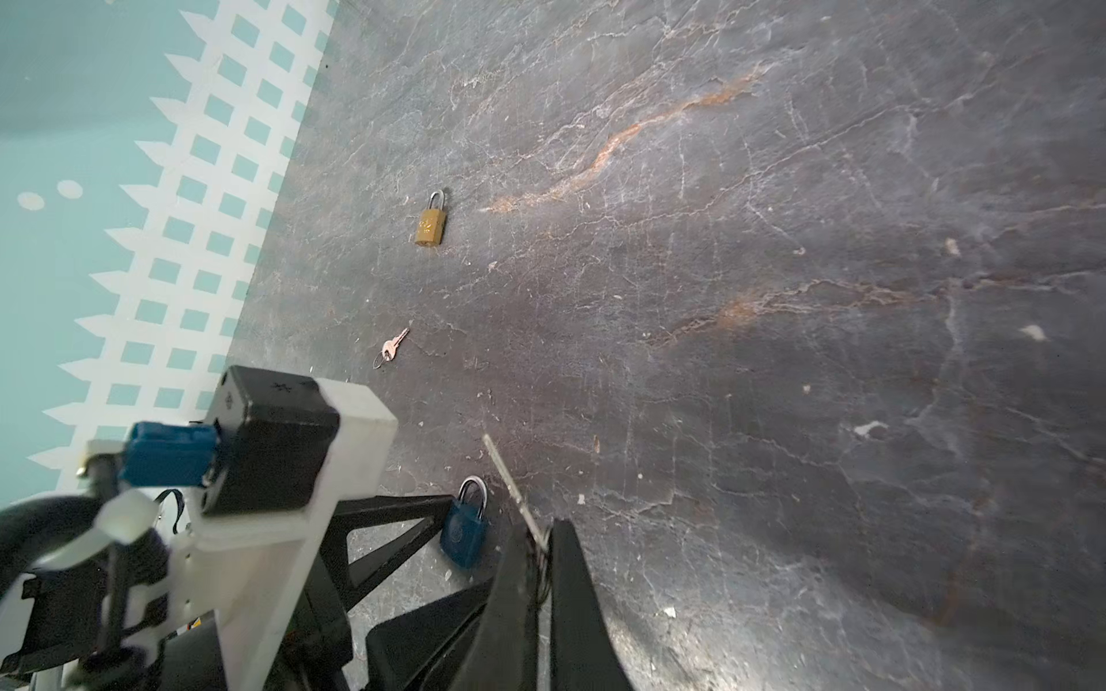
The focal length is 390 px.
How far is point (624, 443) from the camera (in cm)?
17.6
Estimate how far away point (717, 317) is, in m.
0.162
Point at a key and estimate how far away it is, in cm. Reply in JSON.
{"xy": [389, 344], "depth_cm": 31.0}
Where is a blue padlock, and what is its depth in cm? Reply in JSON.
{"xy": [466, 526], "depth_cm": 21.4}
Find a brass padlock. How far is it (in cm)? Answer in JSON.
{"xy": [428, 236], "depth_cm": 29.3}
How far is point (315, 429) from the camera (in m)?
0.107
